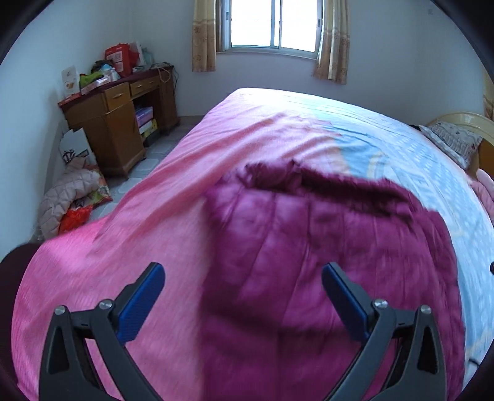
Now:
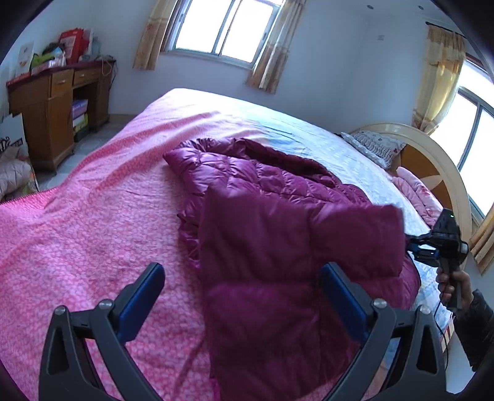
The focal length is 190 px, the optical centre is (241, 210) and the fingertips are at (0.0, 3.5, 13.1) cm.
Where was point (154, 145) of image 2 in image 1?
[197, 175]
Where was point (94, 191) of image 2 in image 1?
[130, 238]
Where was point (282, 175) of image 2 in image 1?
[342, 220]
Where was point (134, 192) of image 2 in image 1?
[166, 246]
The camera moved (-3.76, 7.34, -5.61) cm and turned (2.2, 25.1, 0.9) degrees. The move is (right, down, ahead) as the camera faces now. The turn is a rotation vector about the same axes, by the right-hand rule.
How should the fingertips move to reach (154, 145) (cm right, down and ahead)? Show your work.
In image 1: (197, 175)
Lens distortion: too large to triangulate
Depth ≈ 29.0 cm
Right of the camera ≈ -15.1 cm
Down from the camera ≈ -11.2 cm
From the fingertips = (right, down, depth) - fingertips = (-15.1, -11.2, 29.0) - (0.0, 3.5, 13.1) = (-15.1, -14.7, 15.9) cm
Would the fingertips close on that exact spot? no
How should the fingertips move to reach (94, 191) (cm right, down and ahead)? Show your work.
In image 1: (130, 238)
Lens distortion: too large to triangulate
Depth ≈ 19.2 cm
Right of the camera ≈ -19.1 cm
Down from the camera ≈ -2.5 cm
From the fingertips = (right, down, depth) - fingertips = (-19.1, -2.5, 19.2) - (0.0, 3.5, 13.1) = (-19.1, -6.0, 6.1) cm
Would the fingertips close on that exact spot? no
